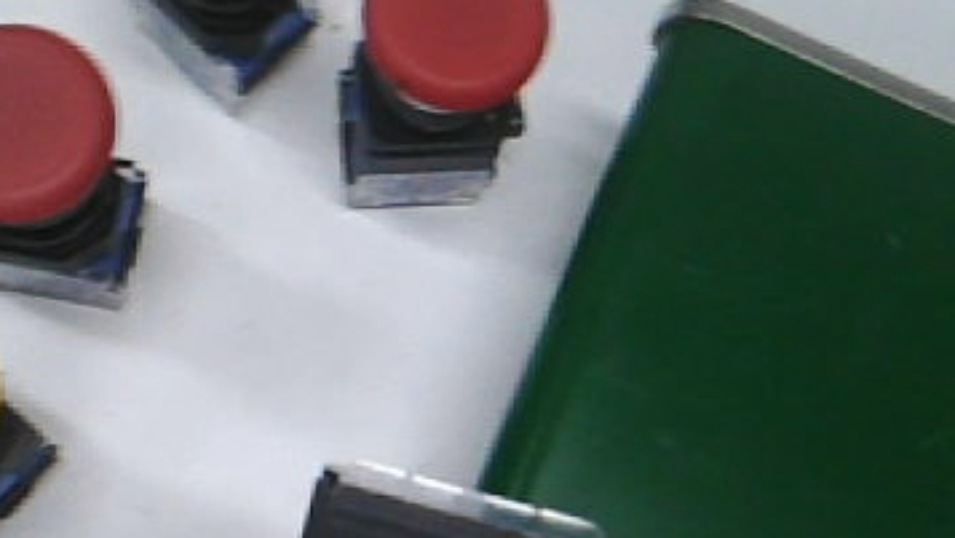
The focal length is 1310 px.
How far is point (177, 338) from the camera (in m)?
0.316
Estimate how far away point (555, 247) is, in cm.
33.2
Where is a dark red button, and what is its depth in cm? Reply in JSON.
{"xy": [12, 113], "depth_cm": 24.5}
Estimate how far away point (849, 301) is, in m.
0.265
